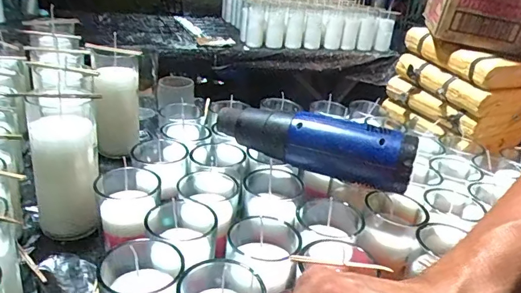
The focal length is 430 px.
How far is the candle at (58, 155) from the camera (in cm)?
49.9
